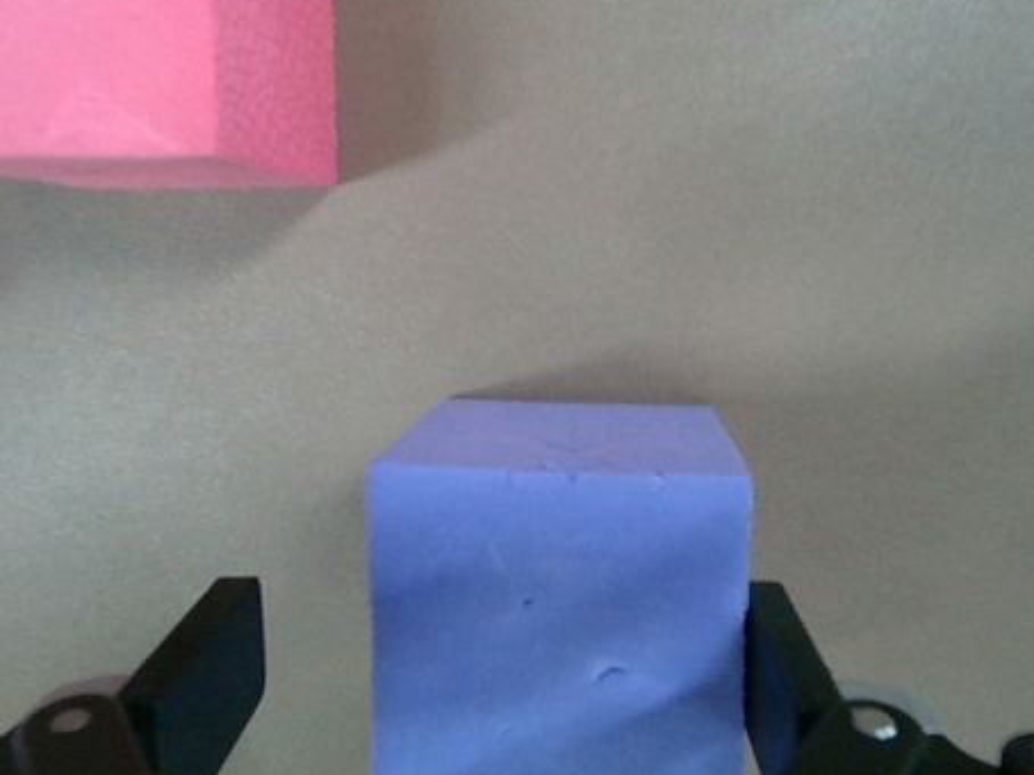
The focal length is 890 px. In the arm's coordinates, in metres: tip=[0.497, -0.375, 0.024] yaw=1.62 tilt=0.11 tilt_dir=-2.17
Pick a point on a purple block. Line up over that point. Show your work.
Purple block: pixel (559, 623)
Spot straight below the gripper: (498, 637)
Offset right in the picture ≈ 0.014 m
Offset up in the picture ≈ 0.013 m
Picture right, in the arm's axes = (cos(yaw), sin(yaw)) = (cos(1.62), sin(1.62)) = (-0.049, 0.999)
Picture up, in the arm's axes = (-sin(yaw), cos(yaw)) = (-0.999, -0.049)
Move = offset right × picture right + offset up × picture up = 0.014 × (-0.049, 0.999) + 0.013 × (-0.999, -0.049) = (-0.014, 0.013) m
Target = tip + move = (0.497, -0.375) + (-0.014, 0.013) = (0.483, -0.362) m
Length of the move = √((-0.014)² + 0.013²) = 0.019 m
Lined up already (within 0.02 m)? 0.019 < 0.02, so yes
